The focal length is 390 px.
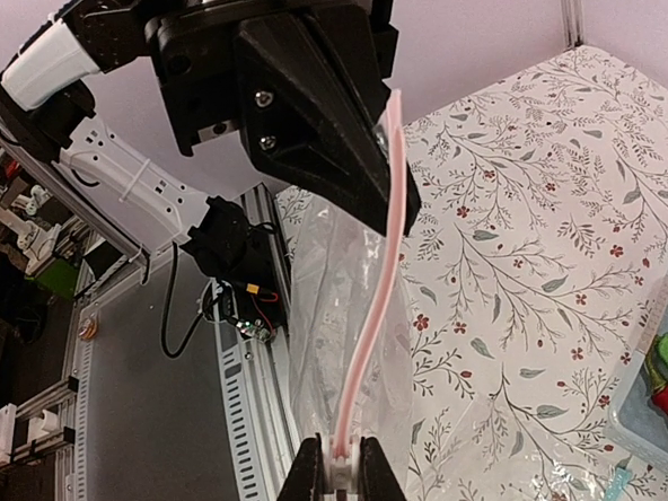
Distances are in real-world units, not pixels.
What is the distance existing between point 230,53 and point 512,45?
2.403ft

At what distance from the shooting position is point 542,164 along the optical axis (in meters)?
0.475

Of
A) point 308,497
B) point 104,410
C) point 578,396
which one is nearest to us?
point 308,497

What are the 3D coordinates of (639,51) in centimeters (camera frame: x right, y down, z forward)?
(54.8, -36.0, 47.5)

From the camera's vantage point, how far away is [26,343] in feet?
8.175

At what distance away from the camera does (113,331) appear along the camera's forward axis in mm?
667

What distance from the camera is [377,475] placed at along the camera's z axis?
71 mm

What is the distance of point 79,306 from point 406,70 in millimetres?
889

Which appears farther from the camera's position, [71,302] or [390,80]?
[71,302]

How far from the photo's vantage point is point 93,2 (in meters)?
0.170

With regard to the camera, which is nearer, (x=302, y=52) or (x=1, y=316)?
(x=302, y=52)

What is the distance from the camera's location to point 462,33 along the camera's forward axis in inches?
23.39

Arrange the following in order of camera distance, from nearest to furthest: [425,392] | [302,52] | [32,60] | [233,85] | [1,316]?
[302,52]
[233,85]
[32,60]
[425,392]
[1,316]

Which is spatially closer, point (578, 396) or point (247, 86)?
point (247, 86)

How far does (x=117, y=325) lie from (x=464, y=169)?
2.251ft

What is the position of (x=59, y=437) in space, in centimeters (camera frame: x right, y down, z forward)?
(-52.0, 35.1, 53.8)

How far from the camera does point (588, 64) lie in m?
0.546

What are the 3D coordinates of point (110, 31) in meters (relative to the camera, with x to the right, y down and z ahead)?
(-0.136, -0.134, 0.180)

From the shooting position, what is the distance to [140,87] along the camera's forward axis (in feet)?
1.744

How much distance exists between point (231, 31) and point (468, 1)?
2.085 feet

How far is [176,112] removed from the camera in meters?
0.133

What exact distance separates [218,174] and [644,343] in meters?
0.687

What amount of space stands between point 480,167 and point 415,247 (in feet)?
0.524
